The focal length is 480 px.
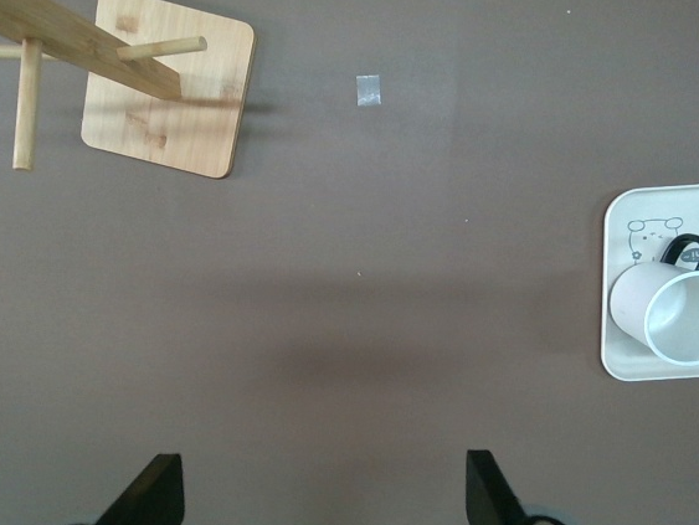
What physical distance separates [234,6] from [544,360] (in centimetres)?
51.2

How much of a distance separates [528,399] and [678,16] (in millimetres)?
434

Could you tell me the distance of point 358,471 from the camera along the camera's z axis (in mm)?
577

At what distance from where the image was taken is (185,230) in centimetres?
54.0

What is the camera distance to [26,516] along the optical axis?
603 millimetres

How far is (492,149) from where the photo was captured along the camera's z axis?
516 millimetres

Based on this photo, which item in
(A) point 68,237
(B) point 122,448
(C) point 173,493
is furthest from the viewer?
(B) point 122,448

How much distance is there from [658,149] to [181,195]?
0.52 metres

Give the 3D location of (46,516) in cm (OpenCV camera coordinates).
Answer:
(-38.6, 32.4, 60.2)

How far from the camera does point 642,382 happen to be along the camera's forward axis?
54.9 centimetres

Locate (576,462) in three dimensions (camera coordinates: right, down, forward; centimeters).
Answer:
(27.5, 24.2, 56.5)

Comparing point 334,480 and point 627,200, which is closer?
point 627,200

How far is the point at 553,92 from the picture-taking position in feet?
1.66

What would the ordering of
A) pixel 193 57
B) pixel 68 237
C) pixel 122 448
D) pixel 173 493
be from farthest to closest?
pixel 122 448
pixel 68 237
pixel 193 57
pixel 173 493

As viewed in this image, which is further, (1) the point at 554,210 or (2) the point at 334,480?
(2) the point at 334,480

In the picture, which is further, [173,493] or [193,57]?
[193,57]

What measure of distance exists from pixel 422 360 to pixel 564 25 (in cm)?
38.6

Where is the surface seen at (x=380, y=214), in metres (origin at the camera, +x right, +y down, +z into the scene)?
(0.034, -0.052, 0.530)

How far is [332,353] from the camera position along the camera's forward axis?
55.5cm

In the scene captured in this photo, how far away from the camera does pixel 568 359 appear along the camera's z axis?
54.7 centimetres

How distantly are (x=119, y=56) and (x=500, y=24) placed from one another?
0.36m

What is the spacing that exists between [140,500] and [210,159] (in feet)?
1.44

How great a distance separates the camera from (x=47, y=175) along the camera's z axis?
0.54 metres
